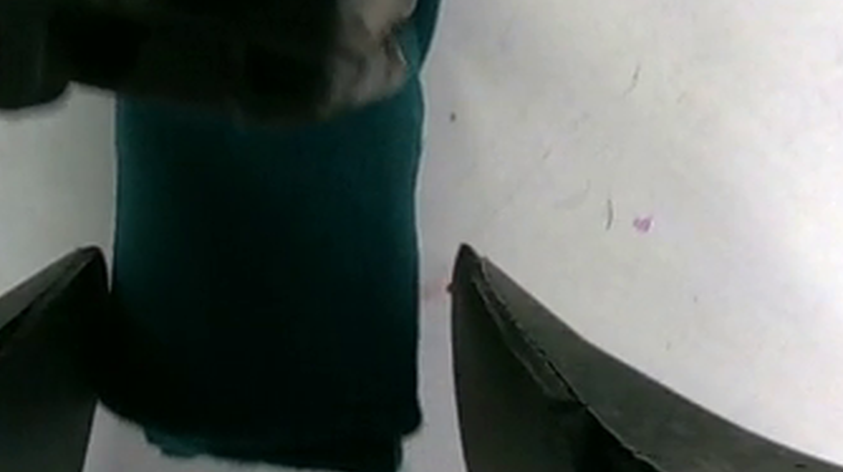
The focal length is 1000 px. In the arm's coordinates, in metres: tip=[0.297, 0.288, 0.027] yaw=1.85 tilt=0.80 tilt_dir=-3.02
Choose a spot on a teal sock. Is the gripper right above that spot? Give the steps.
Teal sock: at (266, 276)
Spot straight below the gripper: (275, 279)
Error right in the image ≈ -0.003 m
Error up in the image ≈ 0.006 m
Image right, in the arm's axes = (cos(yaw), sin(yaw)) = (cos(1.85), sin(1.85)) = (-0.276, 0.961)
Image up, in the arm's axes = (-sin(yaw), cos(yaw)) = (-0.961, -0.276)
Move = error right × image right + error up × image up = -0.003 × (-0.276, 0.961) + 0.006 × (-0.961, -0.276) = (-0.005, -0.005) m
Goal = tip + move = (0.297, 0.288) + (-0.005, -0.005) = (0.292, 0.283) m
Distance to move = √((-0.005)² + (-0.005)²) = 0.007 m
Lined up (within 0.02 m)? 0.007 < 0.02, so yes
